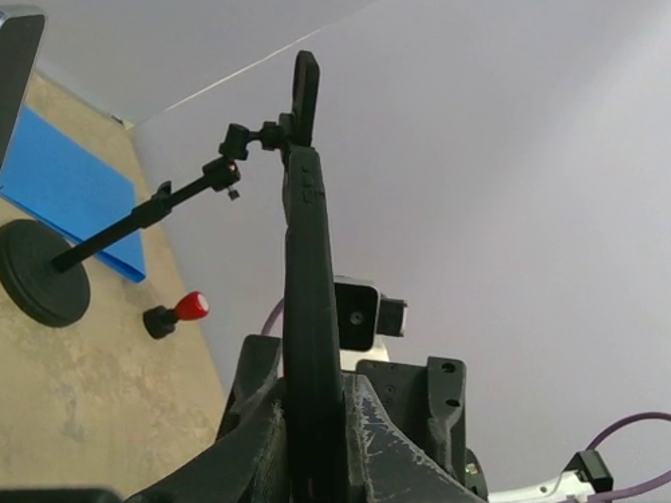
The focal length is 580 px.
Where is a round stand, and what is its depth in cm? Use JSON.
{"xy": [50, 293], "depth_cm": 53.8}
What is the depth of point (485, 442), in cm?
82.7
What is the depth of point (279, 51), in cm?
95.3
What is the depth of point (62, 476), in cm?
47.9
